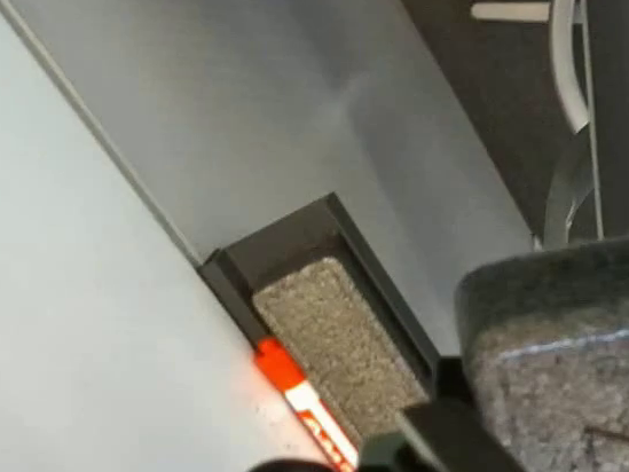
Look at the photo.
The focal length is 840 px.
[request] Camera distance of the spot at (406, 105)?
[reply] approximately 0.968 m
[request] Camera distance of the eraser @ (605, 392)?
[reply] approximately 0.127 m
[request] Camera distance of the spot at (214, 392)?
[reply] approximately 0.393 m
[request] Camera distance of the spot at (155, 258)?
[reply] approximately 0.405 m
